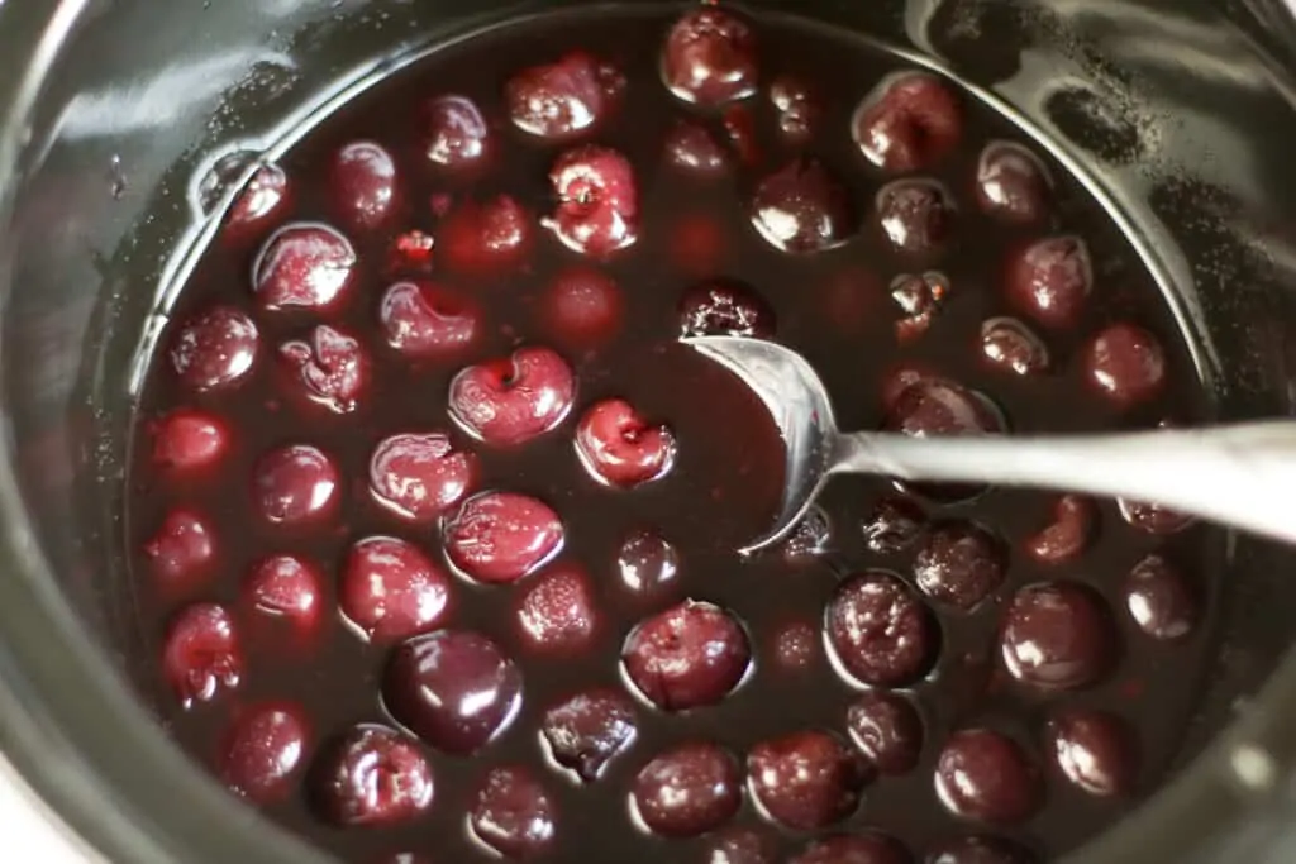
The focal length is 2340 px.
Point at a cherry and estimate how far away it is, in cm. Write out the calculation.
Location: (452, 690)
Edges: (386, 672), (518, 706)
Apparent size = √((518 - 386)² + (706 - 672)²) = 136 px
True size ≈ 2.2 cm
Depth = focal length × true size / apparent size = 2340 × 2.2 / 136 = 37.9 cm
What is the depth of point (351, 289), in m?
0.41
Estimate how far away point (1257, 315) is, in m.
0.41
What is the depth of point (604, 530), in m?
0.39
